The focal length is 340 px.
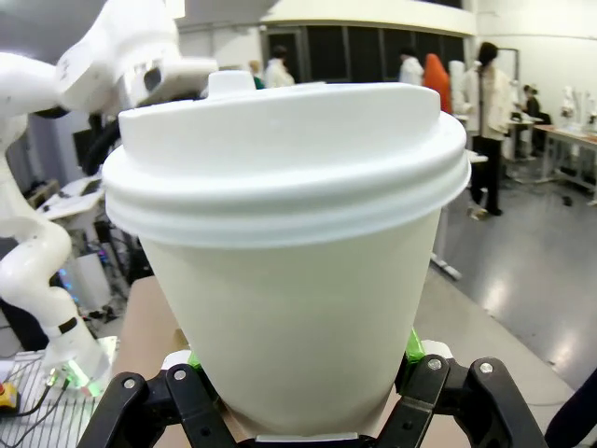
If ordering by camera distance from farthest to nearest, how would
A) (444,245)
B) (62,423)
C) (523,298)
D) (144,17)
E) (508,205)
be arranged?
(508,205) → (444,245) → (523,298) → (62,423) → (144,17)

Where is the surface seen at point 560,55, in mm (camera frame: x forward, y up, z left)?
(3952, 3016, -4488)

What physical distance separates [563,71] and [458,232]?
13.572 feet

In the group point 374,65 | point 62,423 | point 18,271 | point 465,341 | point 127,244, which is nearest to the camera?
point 18,271

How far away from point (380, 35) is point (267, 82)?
3.359 m

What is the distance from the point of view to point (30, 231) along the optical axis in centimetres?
59.3

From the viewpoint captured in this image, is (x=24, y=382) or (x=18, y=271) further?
(x=24, y=382)

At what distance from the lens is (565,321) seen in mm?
1729

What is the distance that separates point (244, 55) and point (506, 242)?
537.4 cm

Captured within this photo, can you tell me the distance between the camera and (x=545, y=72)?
14.396 ft

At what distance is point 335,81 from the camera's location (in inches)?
238.86

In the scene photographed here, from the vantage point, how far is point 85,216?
2007 mm

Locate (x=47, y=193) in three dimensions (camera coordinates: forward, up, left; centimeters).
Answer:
(332.4, 46.6, 304.8)

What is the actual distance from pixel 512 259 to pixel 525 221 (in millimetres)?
900

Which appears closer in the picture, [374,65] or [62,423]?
[62,423]

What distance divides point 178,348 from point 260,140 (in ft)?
2.278

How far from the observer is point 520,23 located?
451.4cm

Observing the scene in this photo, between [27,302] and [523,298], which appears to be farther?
[523,298]

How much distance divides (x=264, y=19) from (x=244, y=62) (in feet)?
2.978

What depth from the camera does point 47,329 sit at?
2.086 feet

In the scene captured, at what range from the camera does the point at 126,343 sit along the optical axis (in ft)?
2.190

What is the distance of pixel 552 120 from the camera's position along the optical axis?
456.5 cm

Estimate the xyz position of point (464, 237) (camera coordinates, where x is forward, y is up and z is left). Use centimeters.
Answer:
(295.5, -5.2, -157.3)
